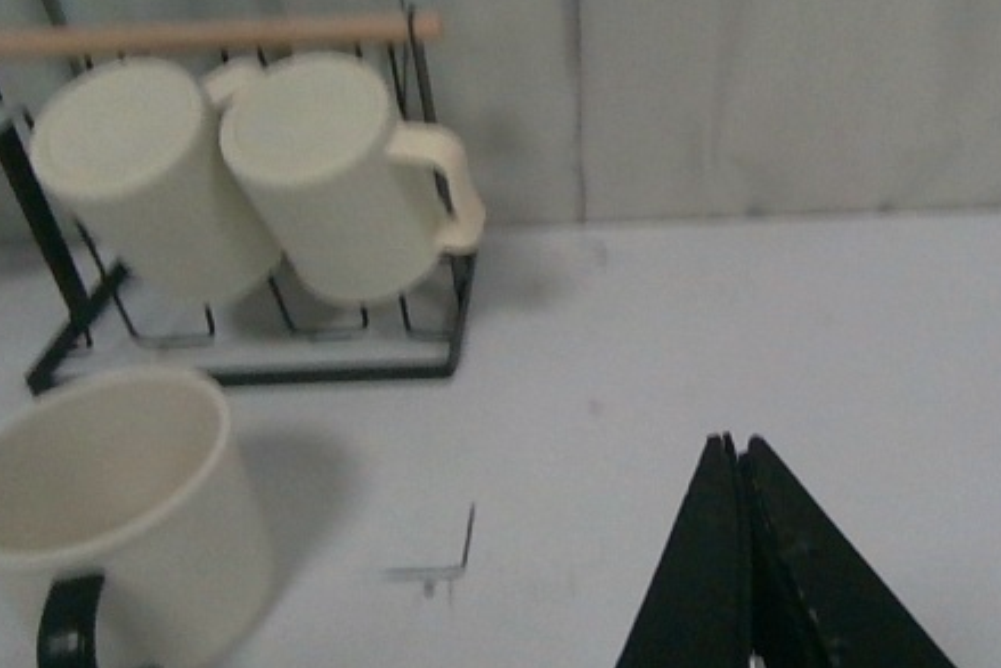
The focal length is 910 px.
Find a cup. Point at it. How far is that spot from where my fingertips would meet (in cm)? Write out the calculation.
Where the fingertips would meet: at (696, 454), depth ≈ 10.0 cm
Cup: at (110, 500), depth ≈ 37.2 cm
Forward = object depth − fingertip depth = 37.2 − 10.0 = 27.2 cm
Right of the fingertips ≈ -22.1 cm
Down from the fingertips ≈ 8.1 cm
Total distance = √(forward² + right² + down²) = √(27.2² + (-22.1)² + 8.1²) = 36.0 cm
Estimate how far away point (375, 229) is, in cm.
41.0
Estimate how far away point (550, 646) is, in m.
0.351
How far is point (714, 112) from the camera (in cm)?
54.8
